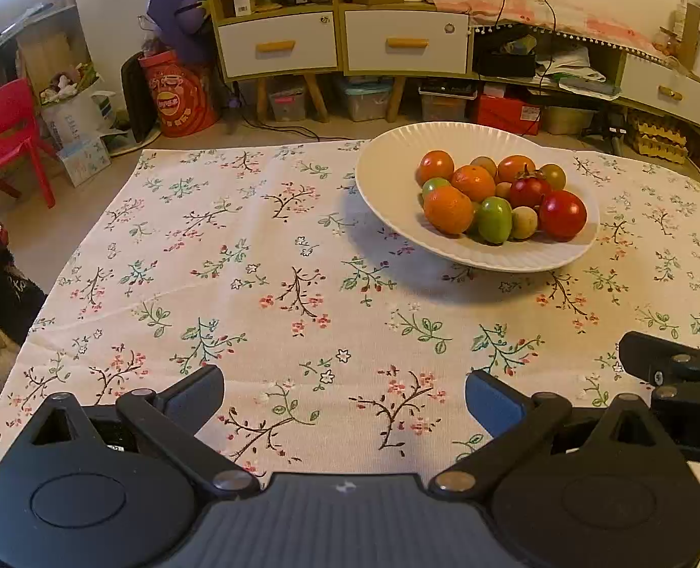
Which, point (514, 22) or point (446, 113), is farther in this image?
point (446, 113)

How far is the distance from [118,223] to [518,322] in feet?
1.27

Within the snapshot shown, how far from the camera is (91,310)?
0.888 feet

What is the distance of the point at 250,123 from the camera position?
1212mm

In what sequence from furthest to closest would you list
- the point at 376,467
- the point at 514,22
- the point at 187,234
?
the point at 514,22 → the point at 187,234 → the point at 376,467

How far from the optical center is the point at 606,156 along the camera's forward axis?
1.241ft

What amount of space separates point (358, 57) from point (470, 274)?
0.97 meters

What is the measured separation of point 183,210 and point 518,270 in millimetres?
309

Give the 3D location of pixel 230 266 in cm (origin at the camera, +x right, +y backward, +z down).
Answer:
(-9.6, -29.3, -1.4)

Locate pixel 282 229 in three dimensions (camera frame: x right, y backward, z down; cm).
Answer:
(-5.7, -31.7, -4.7)

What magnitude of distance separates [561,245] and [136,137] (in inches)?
54.69

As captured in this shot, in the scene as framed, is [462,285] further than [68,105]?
No

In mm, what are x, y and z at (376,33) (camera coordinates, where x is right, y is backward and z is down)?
(78, -912, -717)

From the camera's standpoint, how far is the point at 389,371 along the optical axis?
0.23 metres

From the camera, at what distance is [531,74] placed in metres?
0.93

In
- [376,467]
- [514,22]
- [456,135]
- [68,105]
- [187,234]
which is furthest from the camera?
[68,105]

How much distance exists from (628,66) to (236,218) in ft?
4.21

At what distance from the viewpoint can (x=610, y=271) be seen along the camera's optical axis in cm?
26.7

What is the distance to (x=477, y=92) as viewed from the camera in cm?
104.0

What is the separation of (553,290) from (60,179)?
5.321 feet

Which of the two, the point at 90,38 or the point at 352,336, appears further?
the point at 90,38

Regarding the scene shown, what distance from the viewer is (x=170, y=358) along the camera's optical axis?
24.0 cm

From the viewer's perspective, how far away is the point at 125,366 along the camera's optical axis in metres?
0.23
